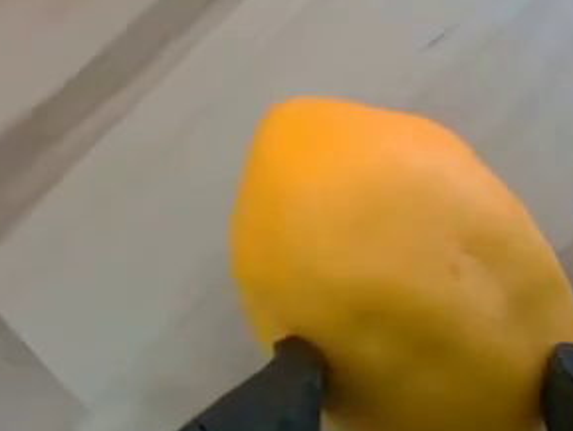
<question>Is the lemon at 399,285 set back farther from the camera than point 294,22?</question>
<answer>no</answer>
<question>What's the depth to point 177,308? A rough figure will do.</question>
<answer>6 inches</answer>
<question>How far is the lemon at 399,285 away from point 114,106? A rough figure will do.</question>
<answer>4 inches</answer>
<question>How far is point 286,376 from me, looking through this camera? A rough figure will do.</question>
<answer>3 inches</answer>
<question>Tell me how far it is between point 209,106 and point 86,382. A rough figure will do.</question>
<answer>3 inches</answer>
<question>What's the distance to point 209,106 from the camera position? A rough figure will do.</question>
<answer>6 inches</answer>
